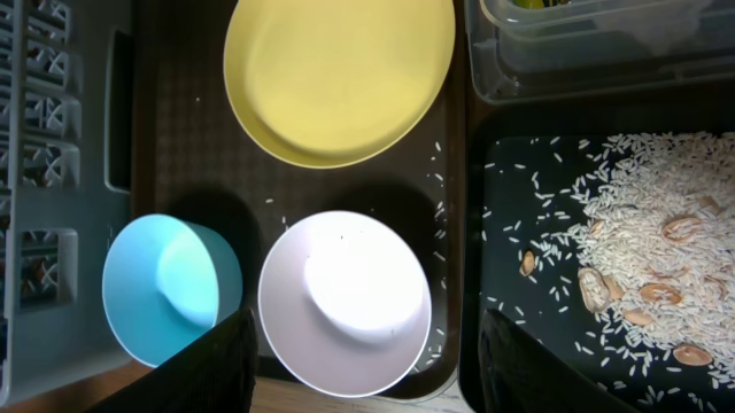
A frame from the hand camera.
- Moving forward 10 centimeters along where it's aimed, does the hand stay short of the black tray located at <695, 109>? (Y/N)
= Y
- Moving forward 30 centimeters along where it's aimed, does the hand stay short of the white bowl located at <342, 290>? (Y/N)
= N
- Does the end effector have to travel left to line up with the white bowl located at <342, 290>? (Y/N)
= Y
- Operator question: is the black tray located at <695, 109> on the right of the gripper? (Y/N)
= Y
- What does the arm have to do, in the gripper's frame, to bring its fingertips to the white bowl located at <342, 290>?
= left by 1.7 centimeters / down by 10.6 centimeters / forward by 15.9 centimeters
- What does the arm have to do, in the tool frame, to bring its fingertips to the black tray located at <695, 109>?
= right by 19.4 centimeters / up by 3.2 centimeters / forward by 15.1 centimeters
